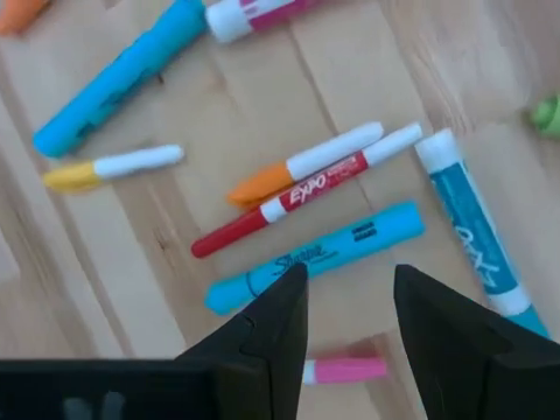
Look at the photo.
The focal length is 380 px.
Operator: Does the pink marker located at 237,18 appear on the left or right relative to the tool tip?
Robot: left
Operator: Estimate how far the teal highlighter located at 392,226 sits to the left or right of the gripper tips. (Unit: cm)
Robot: 2.7 right
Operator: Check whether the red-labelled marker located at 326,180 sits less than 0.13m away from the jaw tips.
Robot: yes
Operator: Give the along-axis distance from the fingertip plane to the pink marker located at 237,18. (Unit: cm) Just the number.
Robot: 10.9
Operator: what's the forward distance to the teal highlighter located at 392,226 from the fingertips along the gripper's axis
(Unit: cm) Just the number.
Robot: 7.2
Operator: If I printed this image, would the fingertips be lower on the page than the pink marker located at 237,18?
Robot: yes
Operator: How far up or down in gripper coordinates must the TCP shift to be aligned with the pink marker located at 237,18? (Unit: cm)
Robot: 8.0 up
